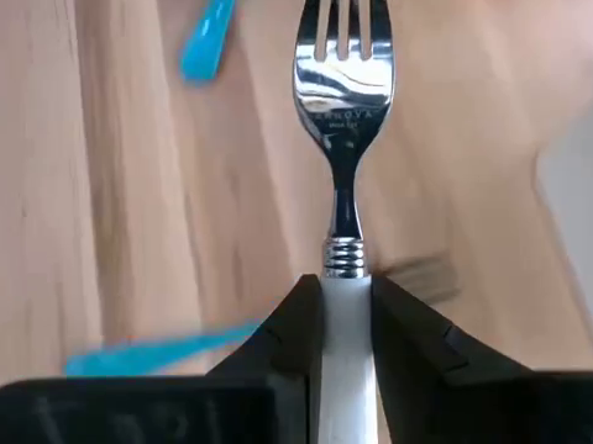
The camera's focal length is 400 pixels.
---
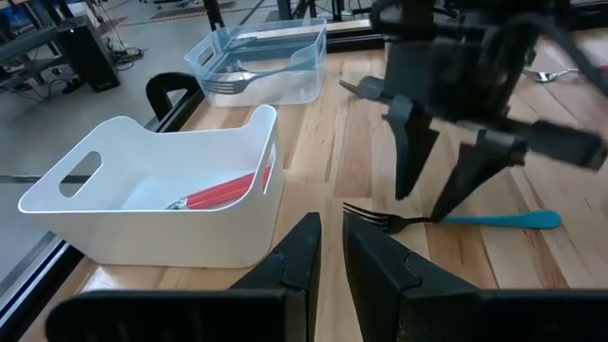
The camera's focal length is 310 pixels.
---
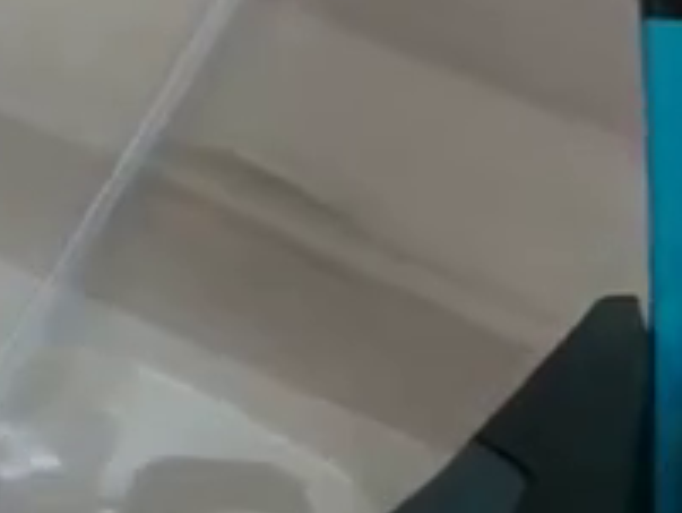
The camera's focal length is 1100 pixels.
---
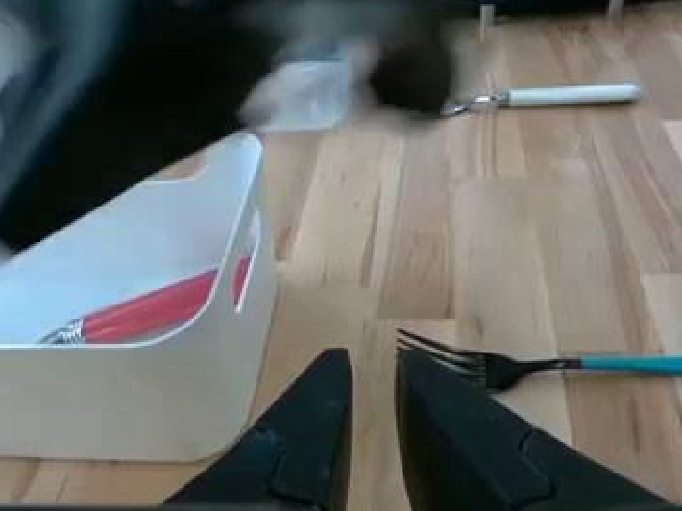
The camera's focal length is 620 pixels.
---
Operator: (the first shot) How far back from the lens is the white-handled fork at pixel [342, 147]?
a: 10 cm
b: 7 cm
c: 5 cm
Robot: a
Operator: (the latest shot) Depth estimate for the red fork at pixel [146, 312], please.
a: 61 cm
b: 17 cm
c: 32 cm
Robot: c
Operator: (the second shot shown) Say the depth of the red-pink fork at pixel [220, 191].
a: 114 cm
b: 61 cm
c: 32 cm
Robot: c
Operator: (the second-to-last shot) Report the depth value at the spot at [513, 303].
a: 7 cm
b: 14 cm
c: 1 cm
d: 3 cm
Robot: b
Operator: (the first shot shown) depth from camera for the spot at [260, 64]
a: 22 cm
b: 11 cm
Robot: a
